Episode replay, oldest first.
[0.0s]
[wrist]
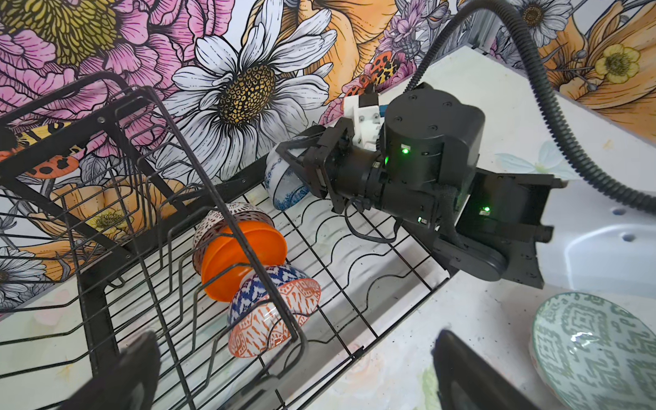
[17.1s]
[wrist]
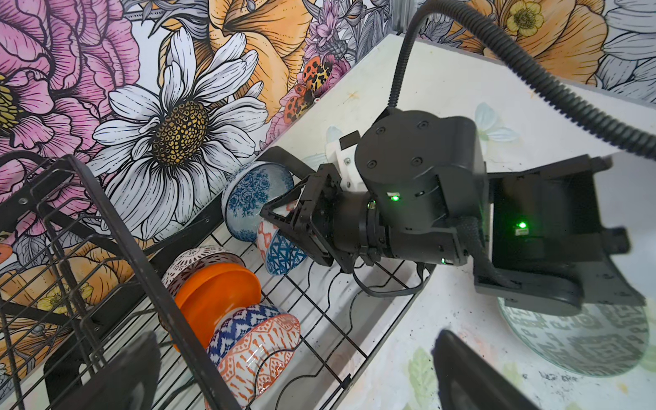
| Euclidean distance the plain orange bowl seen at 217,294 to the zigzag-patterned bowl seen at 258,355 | 8 cm. |
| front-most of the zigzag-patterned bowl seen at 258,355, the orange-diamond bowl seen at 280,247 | The zigzag-patterned bowl. |
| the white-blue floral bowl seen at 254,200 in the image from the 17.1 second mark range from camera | 44 cm. |
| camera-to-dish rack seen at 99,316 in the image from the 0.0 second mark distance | 35 cm. |
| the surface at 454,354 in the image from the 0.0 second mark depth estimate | 9 cm. |
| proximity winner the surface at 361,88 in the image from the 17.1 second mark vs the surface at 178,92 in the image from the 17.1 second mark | The surface at 178,92 in the image from the 17.1 second mark. |
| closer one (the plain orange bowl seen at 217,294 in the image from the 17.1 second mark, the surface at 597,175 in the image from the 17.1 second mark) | The surface at 597,175 in the image from the 17.1 second mark. |
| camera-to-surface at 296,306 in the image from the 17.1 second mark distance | 37 cm. |
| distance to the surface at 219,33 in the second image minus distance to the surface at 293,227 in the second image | 12 cm. |
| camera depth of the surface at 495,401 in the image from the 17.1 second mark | 8 cm. |
